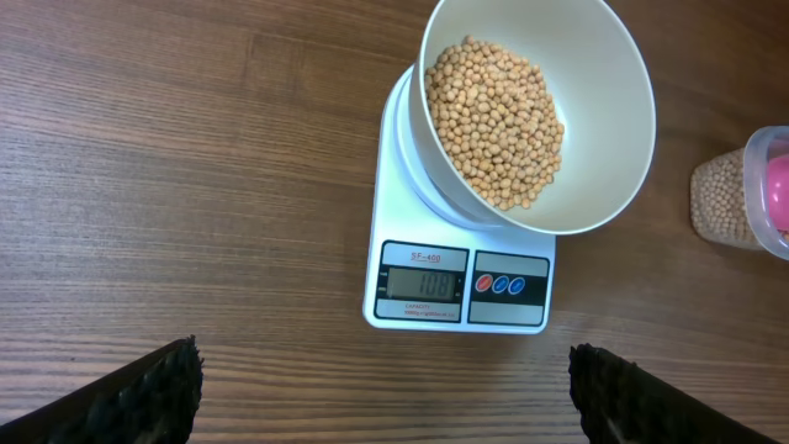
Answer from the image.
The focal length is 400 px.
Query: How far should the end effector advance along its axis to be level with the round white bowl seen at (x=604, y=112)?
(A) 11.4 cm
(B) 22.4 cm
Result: (B)
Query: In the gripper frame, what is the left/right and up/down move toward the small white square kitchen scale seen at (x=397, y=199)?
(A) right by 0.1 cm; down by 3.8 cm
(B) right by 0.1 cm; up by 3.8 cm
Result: (A)
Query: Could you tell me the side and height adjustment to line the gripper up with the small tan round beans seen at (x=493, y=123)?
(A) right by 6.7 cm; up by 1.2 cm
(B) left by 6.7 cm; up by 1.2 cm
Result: (A)
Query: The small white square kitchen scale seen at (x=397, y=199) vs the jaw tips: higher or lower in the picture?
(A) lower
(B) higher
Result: (B)
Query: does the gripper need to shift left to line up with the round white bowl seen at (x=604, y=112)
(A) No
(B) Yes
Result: (A)
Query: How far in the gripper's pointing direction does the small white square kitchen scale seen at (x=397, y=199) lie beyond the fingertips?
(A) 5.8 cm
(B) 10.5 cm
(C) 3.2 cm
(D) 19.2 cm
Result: (D)
